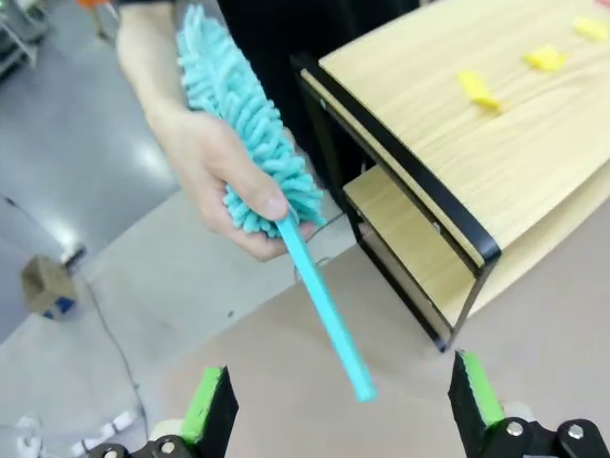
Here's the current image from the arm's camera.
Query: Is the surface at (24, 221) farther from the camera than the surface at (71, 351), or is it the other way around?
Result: the surface at (24, 221)
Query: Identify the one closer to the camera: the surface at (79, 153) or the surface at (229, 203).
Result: the surface at (229, 203)
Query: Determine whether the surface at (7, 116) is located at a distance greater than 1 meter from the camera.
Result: yes
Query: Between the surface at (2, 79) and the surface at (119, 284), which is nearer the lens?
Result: the surface at (119, 284)
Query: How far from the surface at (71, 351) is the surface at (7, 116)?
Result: around 2.63 meters
